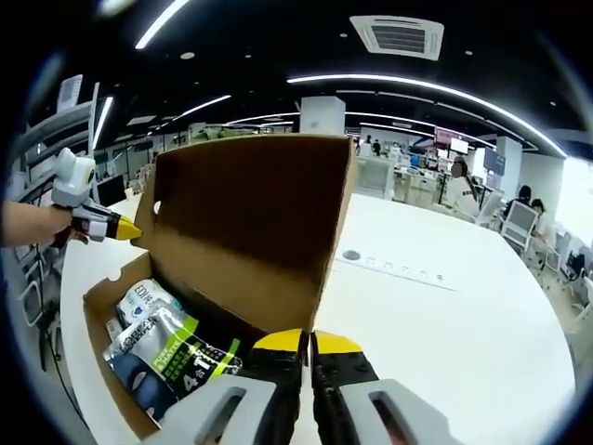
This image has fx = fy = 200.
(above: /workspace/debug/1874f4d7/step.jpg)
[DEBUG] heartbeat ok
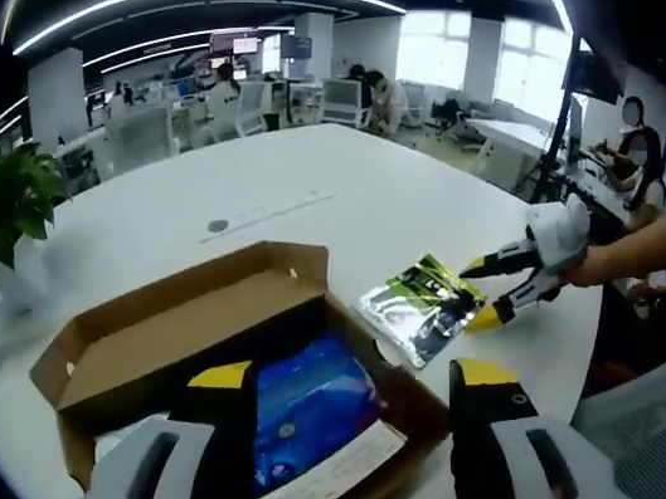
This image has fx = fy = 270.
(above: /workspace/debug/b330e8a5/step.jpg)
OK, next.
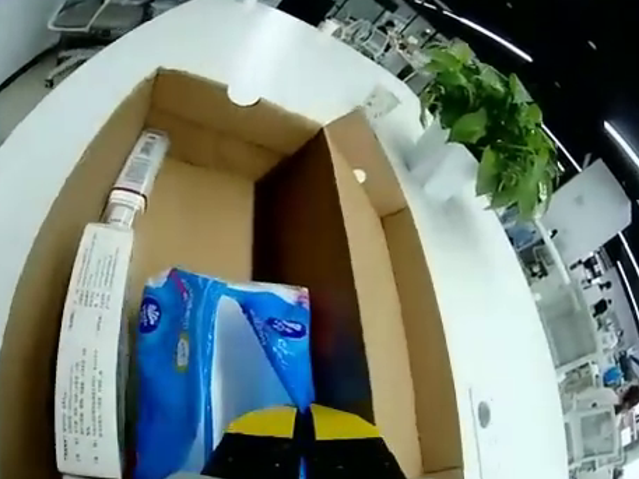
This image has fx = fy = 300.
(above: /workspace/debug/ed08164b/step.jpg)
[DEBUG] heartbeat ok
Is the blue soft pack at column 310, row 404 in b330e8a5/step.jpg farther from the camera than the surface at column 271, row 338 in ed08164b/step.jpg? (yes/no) yes
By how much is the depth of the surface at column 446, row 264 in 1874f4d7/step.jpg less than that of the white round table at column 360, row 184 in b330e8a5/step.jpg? 0.225 meters
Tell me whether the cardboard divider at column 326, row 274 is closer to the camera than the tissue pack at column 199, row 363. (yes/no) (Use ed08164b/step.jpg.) no
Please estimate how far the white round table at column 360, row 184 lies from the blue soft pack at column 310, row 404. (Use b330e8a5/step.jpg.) 0.509 meters
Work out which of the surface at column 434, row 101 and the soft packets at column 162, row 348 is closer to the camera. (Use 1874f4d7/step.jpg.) the soft packets at column 162, row 348
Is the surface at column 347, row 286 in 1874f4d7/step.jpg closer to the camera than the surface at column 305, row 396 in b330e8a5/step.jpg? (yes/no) no
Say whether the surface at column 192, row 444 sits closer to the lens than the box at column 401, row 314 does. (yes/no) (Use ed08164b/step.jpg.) yes
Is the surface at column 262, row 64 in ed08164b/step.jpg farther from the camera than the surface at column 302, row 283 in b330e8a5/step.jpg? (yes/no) yes
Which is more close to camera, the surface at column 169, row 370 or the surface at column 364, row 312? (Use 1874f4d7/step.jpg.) the surface at column 169, row 370
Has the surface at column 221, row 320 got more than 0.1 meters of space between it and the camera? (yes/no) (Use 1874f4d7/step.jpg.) yes
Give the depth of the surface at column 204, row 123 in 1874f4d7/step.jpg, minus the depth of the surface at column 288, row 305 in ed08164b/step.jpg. 5.447 meters
